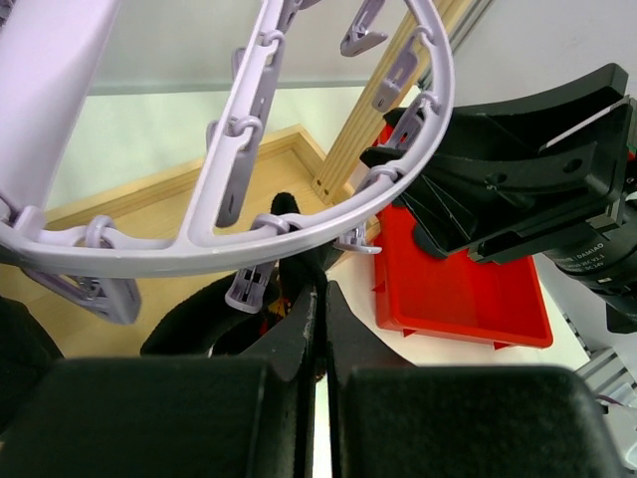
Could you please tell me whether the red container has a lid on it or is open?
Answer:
The red container is open.
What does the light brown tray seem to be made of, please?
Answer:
It seems to be made of wood.
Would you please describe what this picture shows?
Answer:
A pale lilac plastic hanging rack with clips is seen up close above a wooden tray holding dark fabric, with a red bin and a black robotic gripper to the right.
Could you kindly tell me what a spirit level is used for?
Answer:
A spirit level is used to check whether a surface is perfectly horizontal or vertical.
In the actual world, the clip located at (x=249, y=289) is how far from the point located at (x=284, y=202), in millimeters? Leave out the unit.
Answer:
47
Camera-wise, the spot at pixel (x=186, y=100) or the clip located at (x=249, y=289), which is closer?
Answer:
clip located at (x=249, y=289)
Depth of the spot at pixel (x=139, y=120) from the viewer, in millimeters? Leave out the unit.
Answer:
628
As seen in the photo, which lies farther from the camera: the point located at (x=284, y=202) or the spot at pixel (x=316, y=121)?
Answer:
spot at pixel (x=316, y=121)
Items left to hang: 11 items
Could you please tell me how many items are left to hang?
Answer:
There are 11 items left to hang.
